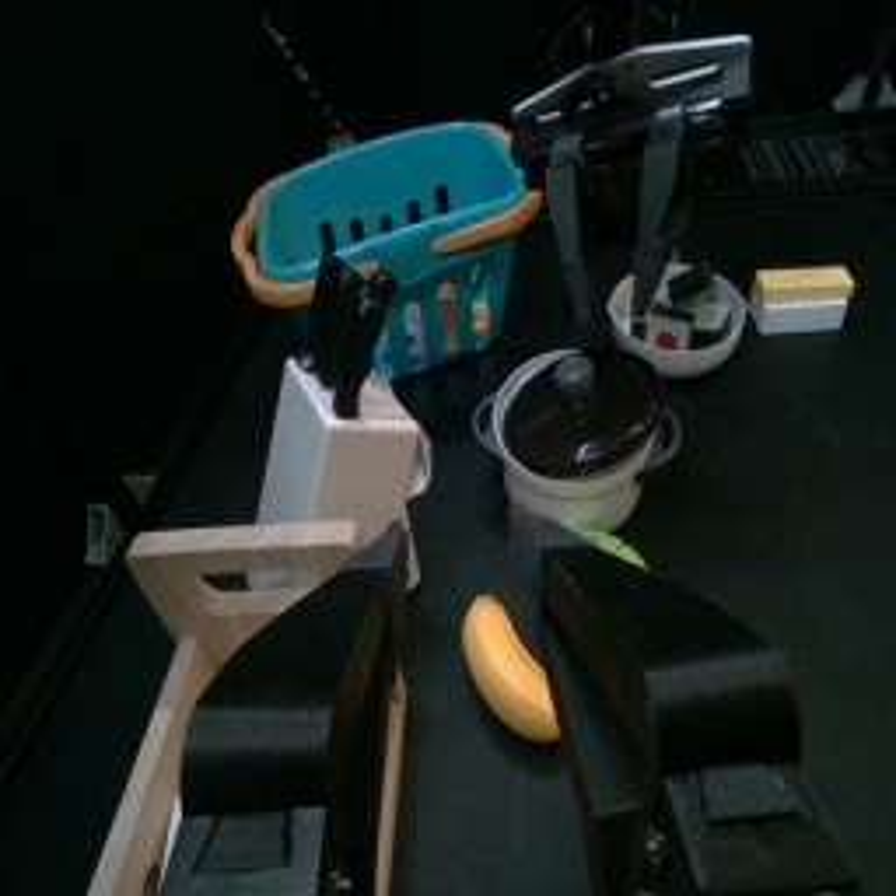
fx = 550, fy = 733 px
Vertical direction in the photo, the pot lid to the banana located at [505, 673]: down.
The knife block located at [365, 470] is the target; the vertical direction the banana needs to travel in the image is up.
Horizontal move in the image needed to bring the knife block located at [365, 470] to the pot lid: right.
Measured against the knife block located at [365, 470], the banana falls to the right in the image.
